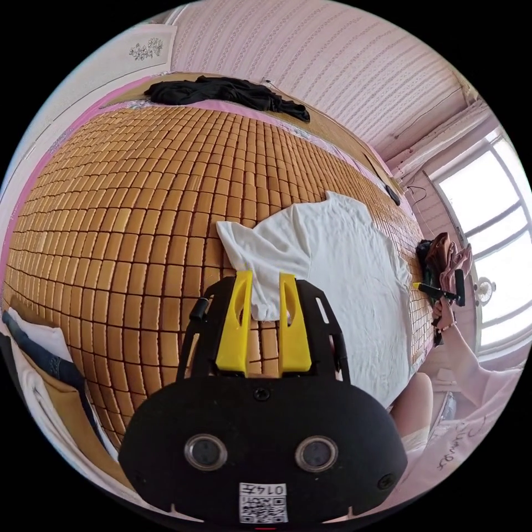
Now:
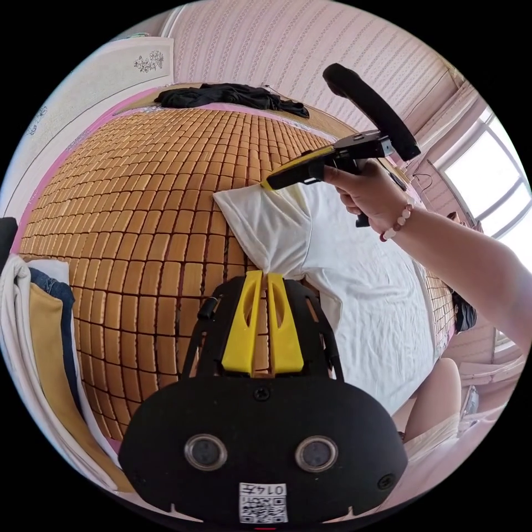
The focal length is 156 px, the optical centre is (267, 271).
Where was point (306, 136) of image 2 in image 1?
[306, 147]
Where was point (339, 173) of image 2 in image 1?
moved
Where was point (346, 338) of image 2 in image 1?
hidden
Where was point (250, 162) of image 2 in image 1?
[246, 190]
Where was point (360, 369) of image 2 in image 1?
hidden
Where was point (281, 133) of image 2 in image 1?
[280, 145]
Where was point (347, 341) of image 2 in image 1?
hidden
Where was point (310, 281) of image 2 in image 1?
hidden
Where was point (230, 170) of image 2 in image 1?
[223, 206]
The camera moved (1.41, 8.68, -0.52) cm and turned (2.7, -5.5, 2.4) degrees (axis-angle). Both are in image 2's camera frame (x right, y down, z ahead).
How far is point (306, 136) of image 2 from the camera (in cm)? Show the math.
Same point in image 1: (306, 147)
Lens distortion: too large to triangulate
Depth ≈ 42.7 cm
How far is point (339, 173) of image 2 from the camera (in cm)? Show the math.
Same point in image 1: it moved, so can't triangulate
Depth ≈ 13.8 cm
